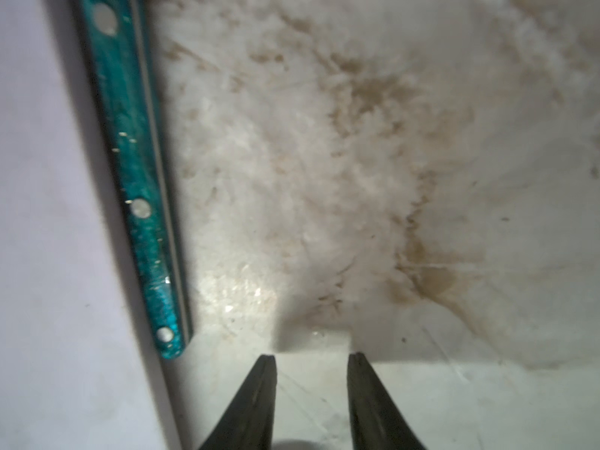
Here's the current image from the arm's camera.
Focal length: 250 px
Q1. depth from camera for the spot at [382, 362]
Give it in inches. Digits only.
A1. 3.9

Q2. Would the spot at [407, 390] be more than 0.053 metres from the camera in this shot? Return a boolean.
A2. true

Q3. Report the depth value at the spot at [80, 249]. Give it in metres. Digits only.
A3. 0.096

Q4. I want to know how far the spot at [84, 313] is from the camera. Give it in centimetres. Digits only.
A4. 10.6

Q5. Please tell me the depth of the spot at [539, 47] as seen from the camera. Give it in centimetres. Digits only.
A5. 6.2

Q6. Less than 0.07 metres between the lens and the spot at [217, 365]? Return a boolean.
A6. false

